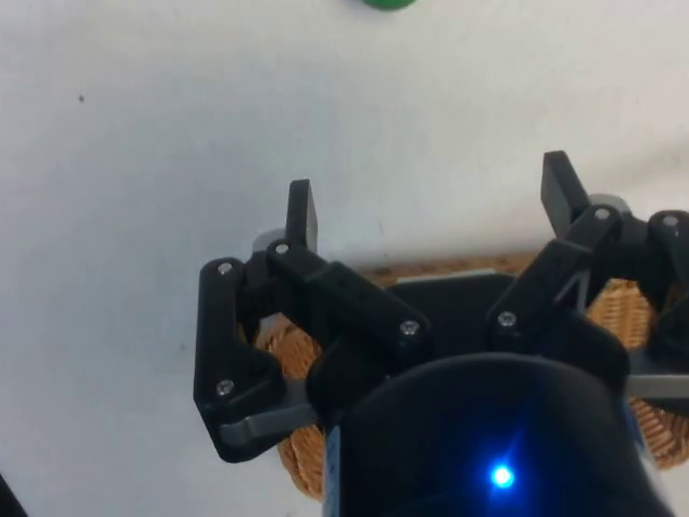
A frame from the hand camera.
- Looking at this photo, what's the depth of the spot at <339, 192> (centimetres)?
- Roughly 40.1 centimetres from the viewpoint.
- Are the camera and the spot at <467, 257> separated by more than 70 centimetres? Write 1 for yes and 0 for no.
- 0
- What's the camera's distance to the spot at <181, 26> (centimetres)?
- Close to 34.0 centimetres.
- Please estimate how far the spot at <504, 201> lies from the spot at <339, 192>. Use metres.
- They're about 0.103 metres apart.
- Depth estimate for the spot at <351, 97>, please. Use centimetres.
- About 36.6 centimetres.
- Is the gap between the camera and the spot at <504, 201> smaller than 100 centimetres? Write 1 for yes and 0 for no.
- 1
